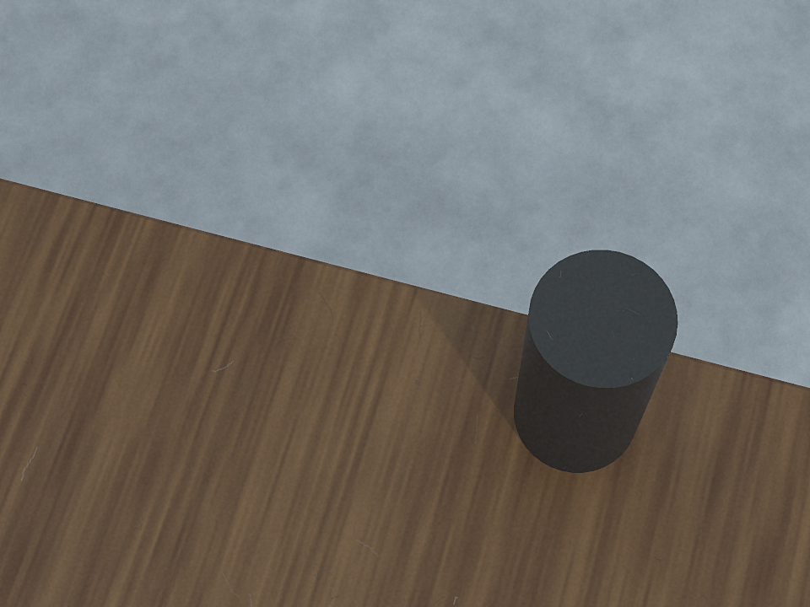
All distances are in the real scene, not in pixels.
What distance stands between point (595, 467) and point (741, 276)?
0.979 meters

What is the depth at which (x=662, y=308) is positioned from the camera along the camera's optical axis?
407 millimetres

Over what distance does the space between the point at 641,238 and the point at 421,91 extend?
10.77 inches

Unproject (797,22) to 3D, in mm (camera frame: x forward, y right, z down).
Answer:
(1520, 410, -294)

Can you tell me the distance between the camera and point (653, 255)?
1.426m

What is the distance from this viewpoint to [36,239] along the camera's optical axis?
51.7 centimetres

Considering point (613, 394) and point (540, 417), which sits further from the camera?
point (540, 417)

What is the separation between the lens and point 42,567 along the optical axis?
0.473 meters

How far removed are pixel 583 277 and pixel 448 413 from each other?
97mm

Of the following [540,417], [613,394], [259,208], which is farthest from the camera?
[259,208]

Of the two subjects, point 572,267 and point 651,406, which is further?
point 651,406

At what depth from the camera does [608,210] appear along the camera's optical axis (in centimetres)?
144.5

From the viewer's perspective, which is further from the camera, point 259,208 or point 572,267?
point 259,208

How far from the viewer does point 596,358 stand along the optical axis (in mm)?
402

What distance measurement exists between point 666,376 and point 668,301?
0.090 meters

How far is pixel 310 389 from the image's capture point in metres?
0.494

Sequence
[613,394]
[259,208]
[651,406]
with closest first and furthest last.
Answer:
1. [613,394]
2. [651,406]
3. [259,208]

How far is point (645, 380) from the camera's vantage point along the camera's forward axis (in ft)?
1.323

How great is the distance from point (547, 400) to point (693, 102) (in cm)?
111.5

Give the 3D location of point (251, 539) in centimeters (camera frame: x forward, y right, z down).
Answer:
(47.5, -5.0, 7.7)

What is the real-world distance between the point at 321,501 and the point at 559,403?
0.099m

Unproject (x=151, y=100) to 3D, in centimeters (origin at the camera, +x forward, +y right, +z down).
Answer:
(150.3, -26.2, -20.9)

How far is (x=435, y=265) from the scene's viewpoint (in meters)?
1.427
